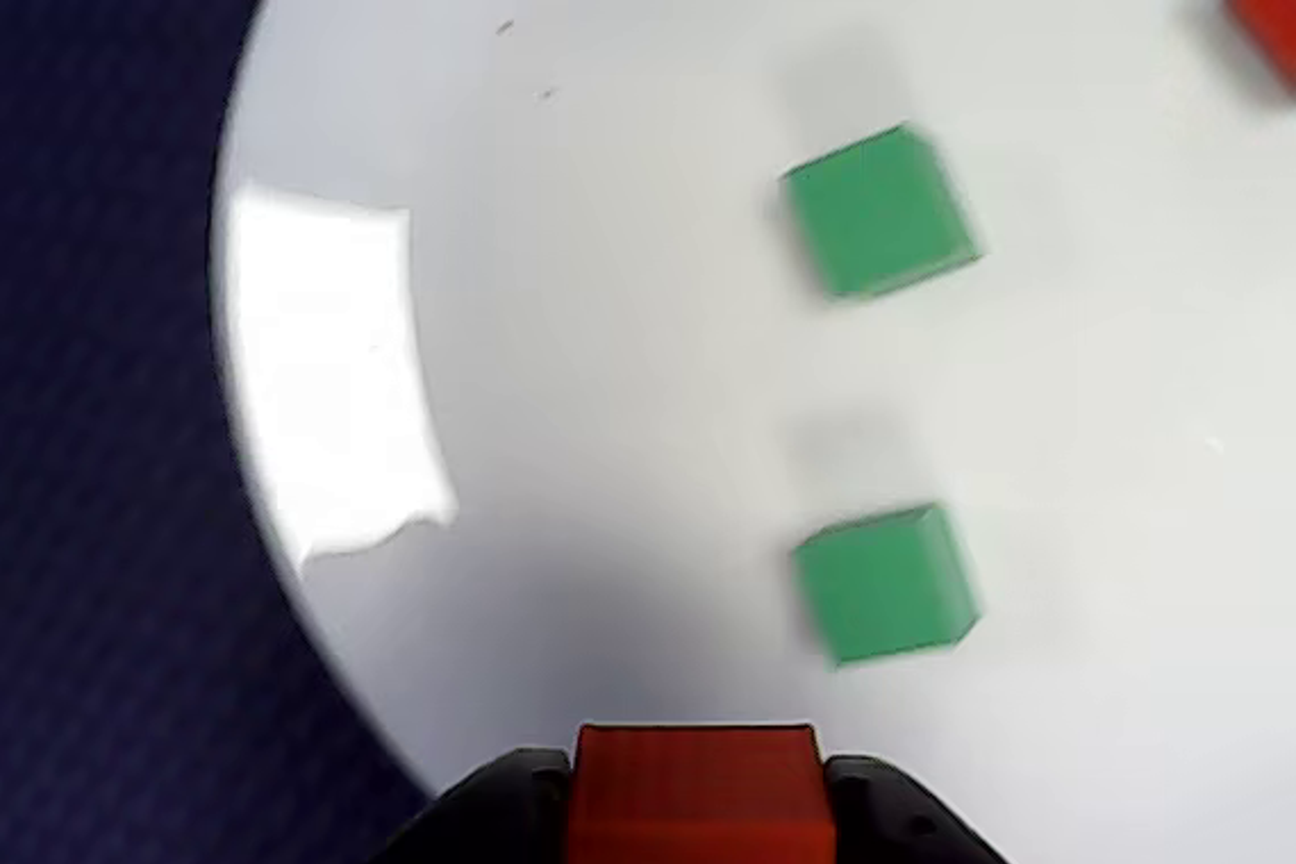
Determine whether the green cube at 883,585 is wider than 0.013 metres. Yes.
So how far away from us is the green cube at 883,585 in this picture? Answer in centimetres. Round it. It's about 20 centimetres away.
